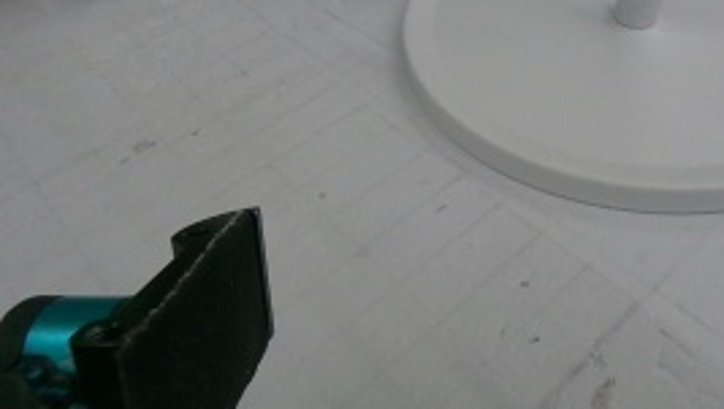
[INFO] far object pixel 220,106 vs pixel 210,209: pixel 220,106
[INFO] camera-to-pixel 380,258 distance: 19.7cm
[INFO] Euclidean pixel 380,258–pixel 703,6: 18.8cm
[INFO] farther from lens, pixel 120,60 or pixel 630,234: pixel 120,60
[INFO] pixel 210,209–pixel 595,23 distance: 17.9cm
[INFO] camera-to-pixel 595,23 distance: 24.9cm
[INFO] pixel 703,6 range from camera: 24.6cm
